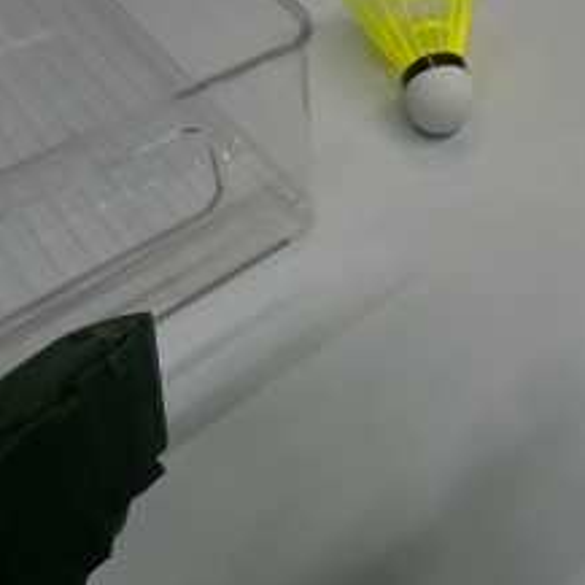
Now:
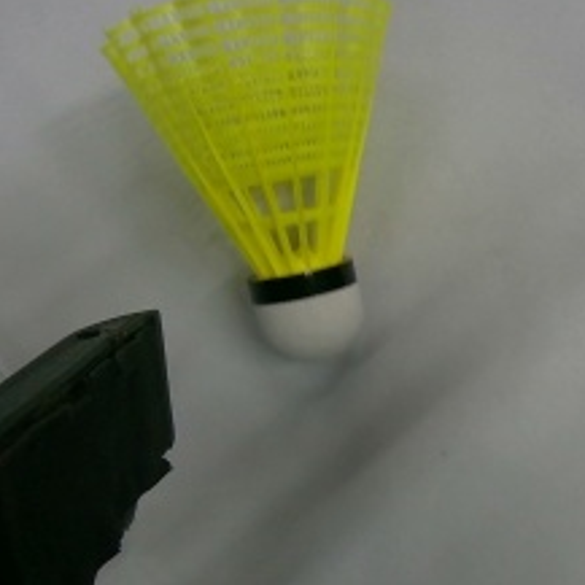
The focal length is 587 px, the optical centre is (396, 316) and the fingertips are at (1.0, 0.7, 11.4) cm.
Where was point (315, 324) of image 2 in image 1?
[441, 88]
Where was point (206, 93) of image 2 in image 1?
out of view
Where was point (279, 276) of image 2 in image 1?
[413, 61]
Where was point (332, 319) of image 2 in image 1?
[453, 87]
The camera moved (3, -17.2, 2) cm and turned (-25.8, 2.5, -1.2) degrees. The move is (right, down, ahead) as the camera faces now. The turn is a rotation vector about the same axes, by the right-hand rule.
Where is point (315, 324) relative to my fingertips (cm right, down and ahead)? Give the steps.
Match in image 1: (441, 88)
Lens distortion: small
With the camera's turn undone = (441, 88) rotated by (25.8, -2.5, 1.2) degrees = (437, -311)
Parallax in y = -311 - 324 = -635 px
Pixels from centre = -311 - 316 = -627 px
Depth = (focal length * move down - pixels from centre * move ahead) / parallax = (587 * (-17.2) - (-627) * 2) / (-635) = (-10096.4 - (-1254)) / (-635) = -8842.4 / (-635) = 13.9 cm
Right of the camera = (x - centre x) * depth / focal length = (315 - 396) * 13.9 / 587 = -1.9 cm
Down from the camera = (y - centre y) * depth / focal length = (324 - 316) * 13.9 / 587 = 0.2 cm
From the fingertips = (right, down, depth) - fingertips = (-1.9, 0.2, 13.9) - (1.0, 0.7, 11.4) = (-2.9, -0.5, 2.5) cm
If I closed now, would that point be between the fingertips? no
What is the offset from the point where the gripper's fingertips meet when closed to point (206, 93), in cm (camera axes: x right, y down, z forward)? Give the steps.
Match in image 1: out of view, so can't triangulate
Depth by eye: about 12.2 cm
Right of the camera = (x - centre x) * depth / focal length = (206 - 396) * 12.2 / 587 = -3.9 cm
Down from the camera = (y - centre y) * depth / focal length = (93 - 316) * 12.2 / 587 = -4.6 cm
From the fingertips = (right, down, depth) - fingertips = (-3.9, -4.6, 12.2) - (1.0, 0.7, 11.4) = (-4.9, -5.3, 0.8) cm
If I closed now, would that point be between the fingertips? no
